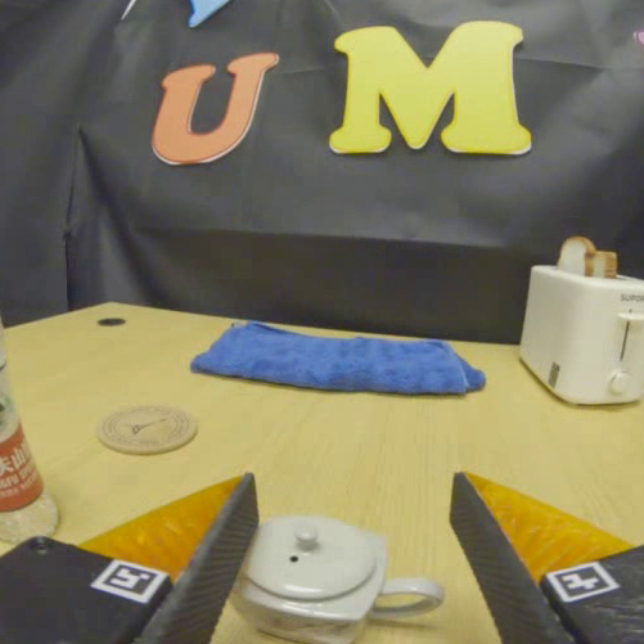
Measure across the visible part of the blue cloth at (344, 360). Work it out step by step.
Actual size ≈ 35.2 cm
Edges: (210, 348), (484, 374)
Apparent size = sqrt((484 - 210)^2 + (374 - 348)^2) = 275 px
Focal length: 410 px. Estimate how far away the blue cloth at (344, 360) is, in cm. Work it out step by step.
Distance from the camera = focal length * actual size / apparent size = 410 * 35.2 / 275 = 52.5 cm
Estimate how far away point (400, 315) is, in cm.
69.1
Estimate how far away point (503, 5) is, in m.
0.539
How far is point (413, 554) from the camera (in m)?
0.193
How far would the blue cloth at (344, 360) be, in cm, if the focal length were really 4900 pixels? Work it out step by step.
Distance from the camera = focal length * actual size / apparent size = 4900 * 35.2 / 275 = 627.2 cm
